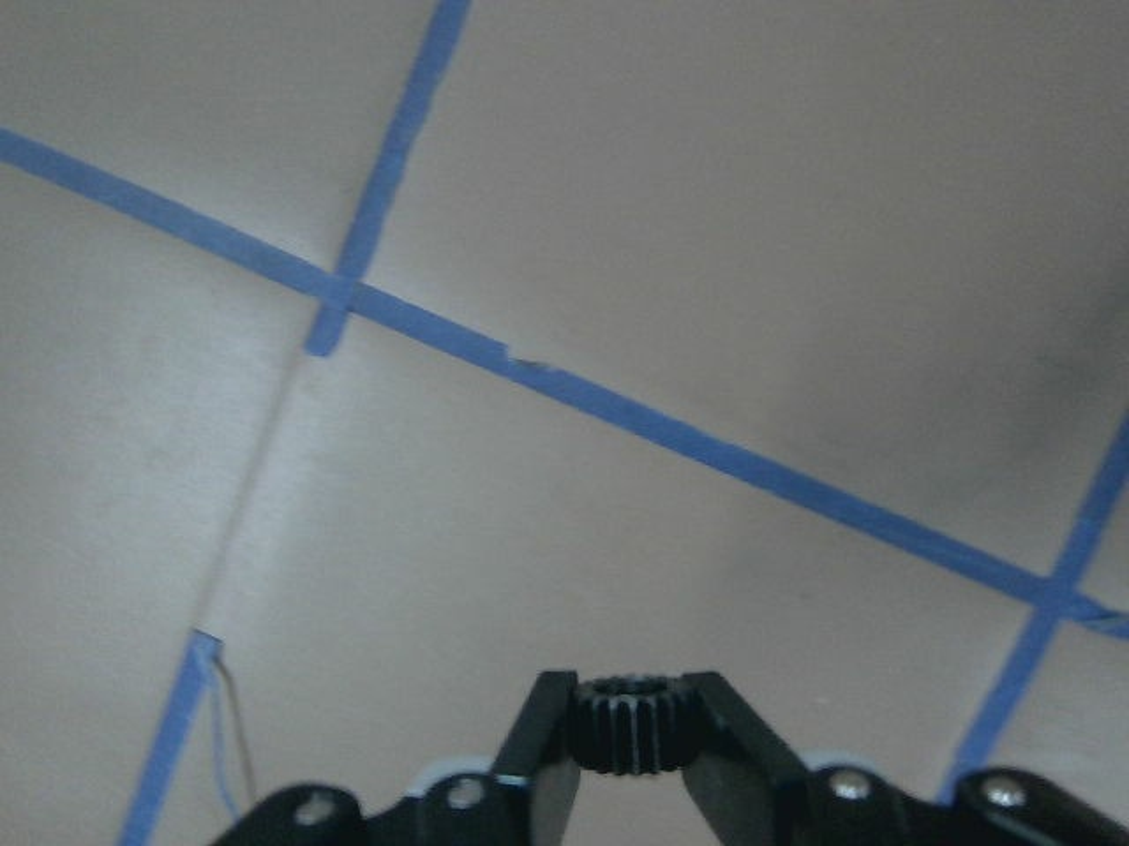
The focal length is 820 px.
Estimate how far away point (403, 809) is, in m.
0.106
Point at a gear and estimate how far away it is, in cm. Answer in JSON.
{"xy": [632, 723], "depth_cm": 13.5}
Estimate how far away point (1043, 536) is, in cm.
25.3
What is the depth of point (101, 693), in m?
0.268
